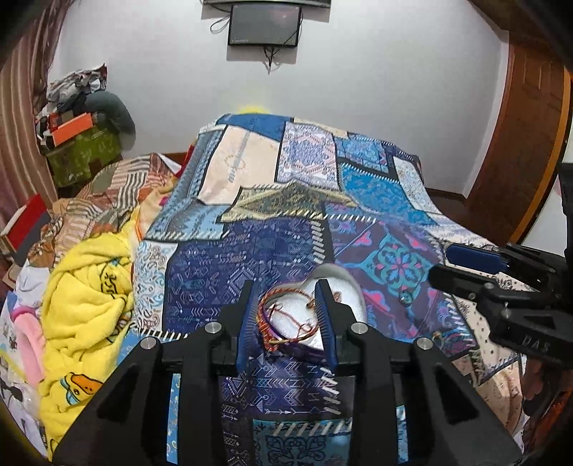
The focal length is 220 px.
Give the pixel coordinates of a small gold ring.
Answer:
[438, 337]

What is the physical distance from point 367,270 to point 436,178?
6.420ft

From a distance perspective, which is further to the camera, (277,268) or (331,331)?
(277,268)

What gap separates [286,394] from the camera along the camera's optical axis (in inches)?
5.83

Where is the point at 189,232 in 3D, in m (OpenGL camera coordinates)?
(-0.147, -0.002, -0.310)

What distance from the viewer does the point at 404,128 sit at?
1.35m

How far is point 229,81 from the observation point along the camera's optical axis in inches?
42.74

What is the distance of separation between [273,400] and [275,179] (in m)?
0.46

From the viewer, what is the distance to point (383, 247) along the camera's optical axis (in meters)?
0.29

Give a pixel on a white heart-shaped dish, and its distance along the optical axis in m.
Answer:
[344, 287], 0.209 m

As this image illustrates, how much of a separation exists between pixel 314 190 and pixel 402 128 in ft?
4.51

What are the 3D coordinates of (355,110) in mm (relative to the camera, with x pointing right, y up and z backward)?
(455, 804, -1268)

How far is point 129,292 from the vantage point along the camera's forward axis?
0.29 m

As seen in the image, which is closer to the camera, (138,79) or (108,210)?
(108,210)

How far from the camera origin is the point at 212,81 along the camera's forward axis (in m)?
1.07

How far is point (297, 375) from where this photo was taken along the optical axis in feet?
0.53

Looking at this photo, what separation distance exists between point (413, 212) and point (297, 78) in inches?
43.17

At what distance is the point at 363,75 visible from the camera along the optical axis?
1.09m

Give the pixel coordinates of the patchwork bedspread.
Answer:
(287, 201)
